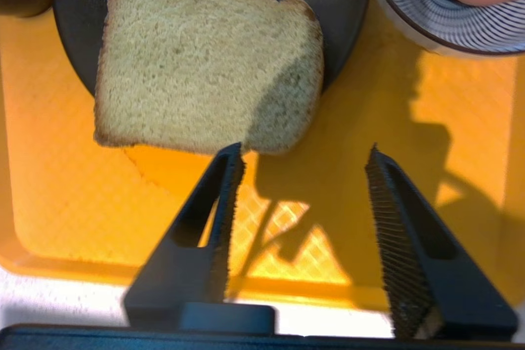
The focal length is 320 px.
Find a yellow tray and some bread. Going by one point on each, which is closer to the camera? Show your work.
Yellow tray: at (69, 203), depth ≈ 24.7 cm
Bread: at (210, 71), depth ≈ 18.7 cm
Compare the depths: 18.7 < 24.7
Closer to the camera: bread
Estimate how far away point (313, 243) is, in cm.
22.4
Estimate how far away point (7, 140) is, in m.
0.248
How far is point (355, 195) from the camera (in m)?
0.215
